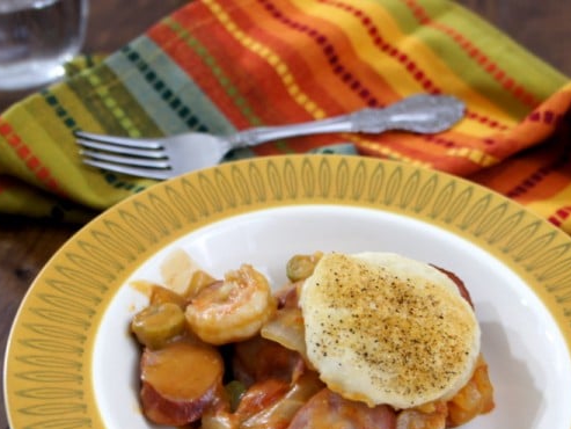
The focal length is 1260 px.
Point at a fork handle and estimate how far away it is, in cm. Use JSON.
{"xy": [367, 120], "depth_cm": 64.0}
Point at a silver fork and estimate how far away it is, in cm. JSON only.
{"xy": [217, 146], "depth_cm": 61.6}
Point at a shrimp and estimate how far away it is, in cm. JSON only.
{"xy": [232, 307], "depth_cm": 49.1}
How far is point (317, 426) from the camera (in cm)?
46.3
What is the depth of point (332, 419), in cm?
46.4
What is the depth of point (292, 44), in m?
0.673
